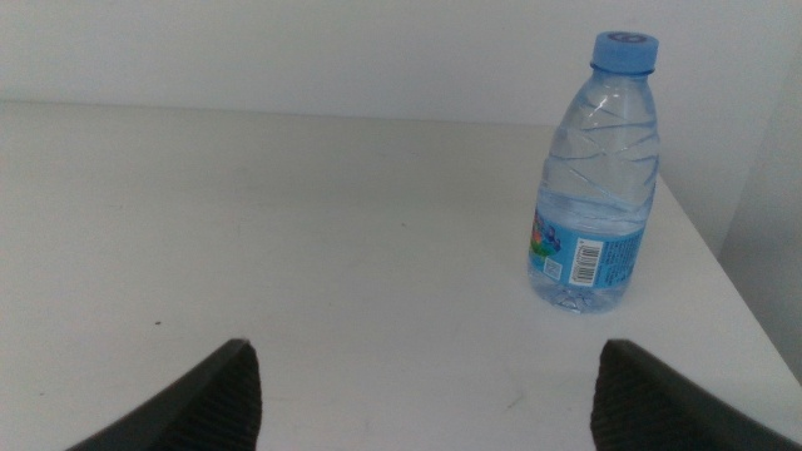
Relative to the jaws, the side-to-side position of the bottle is 10 cm right.
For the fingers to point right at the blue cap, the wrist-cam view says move up.
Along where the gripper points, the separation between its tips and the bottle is 21 cm.
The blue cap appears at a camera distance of 29 cm.
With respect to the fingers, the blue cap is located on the right.
